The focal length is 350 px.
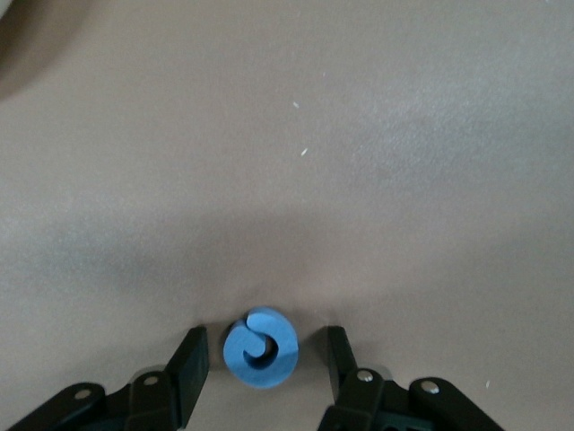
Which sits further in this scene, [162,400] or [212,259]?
[212,259]

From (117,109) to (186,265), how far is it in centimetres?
7.4

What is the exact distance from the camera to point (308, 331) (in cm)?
15.4

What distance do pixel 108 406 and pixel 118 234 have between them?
0.071 meters

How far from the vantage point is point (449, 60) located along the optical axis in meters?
0.147

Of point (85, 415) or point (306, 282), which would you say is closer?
point (85, 415)

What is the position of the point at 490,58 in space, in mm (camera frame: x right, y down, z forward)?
(86, -67, 147)

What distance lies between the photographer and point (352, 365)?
12.2 cm

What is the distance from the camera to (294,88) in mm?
149

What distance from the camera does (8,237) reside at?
0.154 metres

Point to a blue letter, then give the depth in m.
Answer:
[261, 348], 0.147 m

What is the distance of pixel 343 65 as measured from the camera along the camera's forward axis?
0.148 m

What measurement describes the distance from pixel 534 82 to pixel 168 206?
0.167 metres

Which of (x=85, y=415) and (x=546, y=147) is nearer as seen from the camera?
(x=85, y=415)

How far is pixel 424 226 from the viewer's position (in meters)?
0.151

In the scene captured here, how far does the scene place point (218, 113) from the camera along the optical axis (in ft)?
0.491

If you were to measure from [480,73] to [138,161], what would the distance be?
15.2 centimetres

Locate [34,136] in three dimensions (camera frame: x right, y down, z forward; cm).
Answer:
(-11.2, -3.5, 15.1)
